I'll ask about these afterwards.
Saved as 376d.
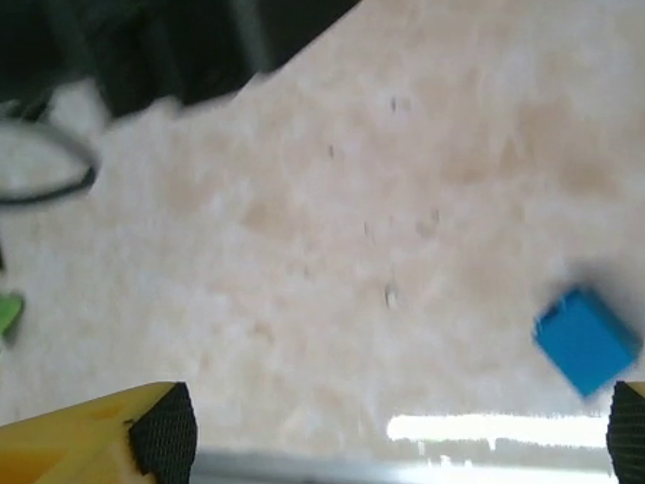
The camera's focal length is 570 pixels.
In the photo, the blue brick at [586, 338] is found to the right of the gripper.
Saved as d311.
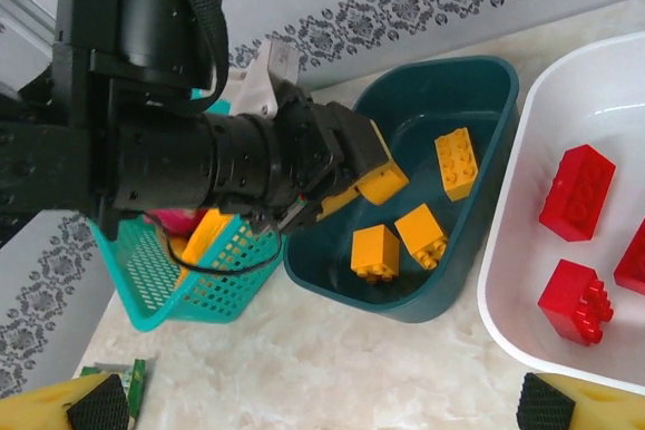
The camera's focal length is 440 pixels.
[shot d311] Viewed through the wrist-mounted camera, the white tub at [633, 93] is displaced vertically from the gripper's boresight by 1 inch up.
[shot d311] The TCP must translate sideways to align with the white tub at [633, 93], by 9 inches to the right.
